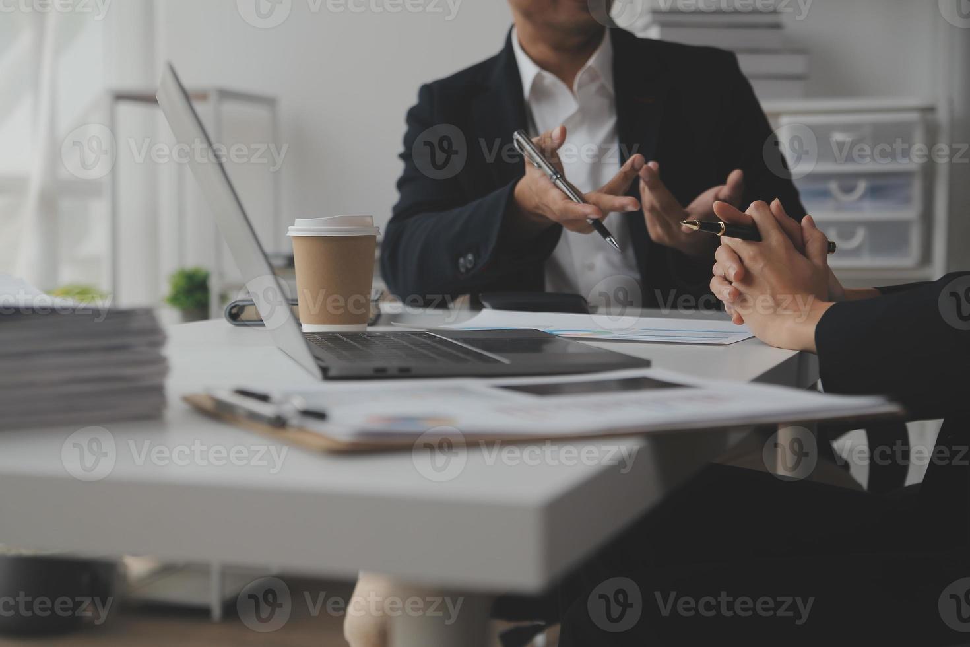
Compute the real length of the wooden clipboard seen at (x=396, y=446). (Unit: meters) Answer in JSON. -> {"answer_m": 0.333}
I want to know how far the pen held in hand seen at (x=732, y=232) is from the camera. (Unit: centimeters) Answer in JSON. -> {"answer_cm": 107.0}
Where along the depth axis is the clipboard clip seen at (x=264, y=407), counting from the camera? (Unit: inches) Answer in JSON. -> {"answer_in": 27.2}
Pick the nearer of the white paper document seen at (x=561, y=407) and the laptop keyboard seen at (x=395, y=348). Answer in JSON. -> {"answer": "white paper document"}
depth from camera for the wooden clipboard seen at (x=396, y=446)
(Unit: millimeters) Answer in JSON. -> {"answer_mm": 647}
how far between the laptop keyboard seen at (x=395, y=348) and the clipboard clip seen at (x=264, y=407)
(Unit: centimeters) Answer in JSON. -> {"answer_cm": 26.5}
